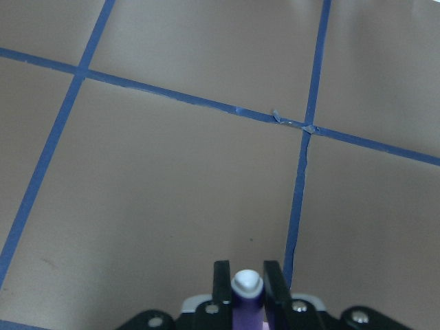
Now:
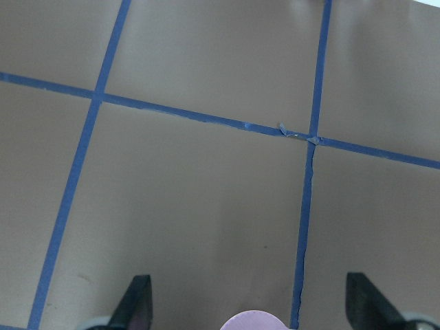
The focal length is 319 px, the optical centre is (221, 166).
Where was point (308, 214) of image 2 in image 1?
[300, 206]
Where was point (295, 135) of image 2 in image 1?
[290, 123]
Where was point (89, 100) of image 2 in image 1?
[72, 76]
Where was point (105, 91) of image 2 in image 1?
[89, 67]
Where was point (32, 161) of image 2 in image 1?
[4, 134]
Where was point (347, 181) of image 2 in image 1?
[344, 174]
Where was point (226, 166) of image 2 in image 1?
[213, 150]
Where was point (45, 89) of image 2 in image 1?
[25, 61]
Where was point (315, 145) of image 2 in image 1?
[311, 134]
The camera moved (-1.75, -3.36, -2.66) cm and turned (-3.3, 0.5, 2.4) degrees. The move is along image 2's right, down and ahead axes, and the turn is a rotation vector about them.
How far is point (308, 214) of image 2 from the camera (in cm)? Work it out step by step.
Match in image 1: (300, 206)
Lens distortion: small
With the camera's turn undone = (300, 206) rotated by (3.3, -0.5, -2.4) degrees = (298, 184)
Disparity in y = 184 - 214 = -30 px
Pixels from centre = 184 - 166 = 18 px
Depth = (focal length · move down - pixels from centre · move ahead) / disparity = (319 · (-3.36) - 18 · (-2.66)) / (-30) = (-1071.84 - (-47.88)) / (-30) = -1023.96 / (-30) = 34.1 cm
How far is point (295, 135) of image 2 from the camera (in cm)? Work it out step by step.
Match in image 1: (290, 123)
Lens distortion: small
With the camera's turn undone = (290, 123) rotated by (3.3, -0.5, -2.4) degrees = (285, 101)
Disparity in y = 101 - 135 = -34 px
Pixels from centre = 101 - 166 = -65 px
Depth = (focal length · move down - pixels from centre · move ahead) / disparity = (319 · (-3.36) - (-65) · (-2.66)) / (-34) = (-1071.84 - 172.9) / (-34) = -1244.74 / (-34) = 36.6 cm
